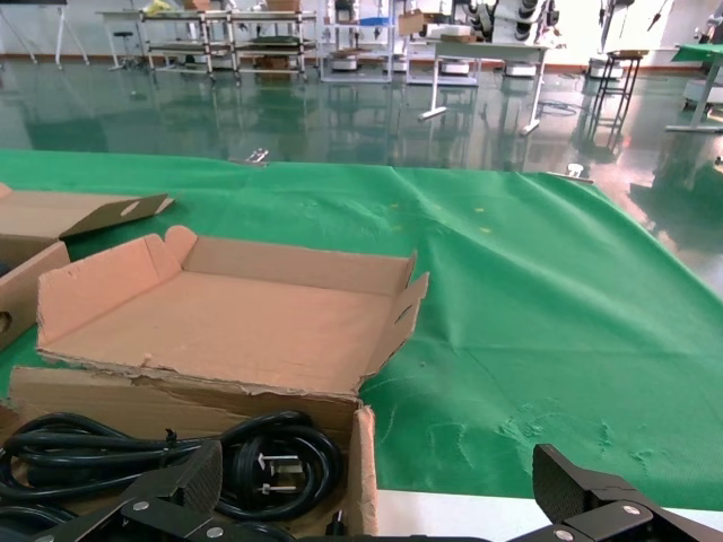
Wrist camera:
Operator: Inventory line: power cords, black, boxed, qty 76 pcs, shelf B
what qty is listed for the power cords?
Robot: 76 pcs
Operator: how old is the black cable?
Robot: Can't tell the cable's age from a photo.
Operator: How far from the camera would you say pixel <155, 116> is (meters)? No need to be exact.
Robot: Around 3.75 m
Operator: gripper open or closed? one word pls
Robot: Open
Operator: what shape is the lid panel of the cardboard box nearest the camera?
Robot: It's roughly rectangular, with flaps along its edges.
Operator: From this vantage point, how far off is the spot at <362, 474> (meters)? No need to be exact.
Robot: Around 0.21 m
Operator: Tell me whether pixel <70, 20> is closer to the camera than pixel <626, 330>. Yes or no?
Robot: No
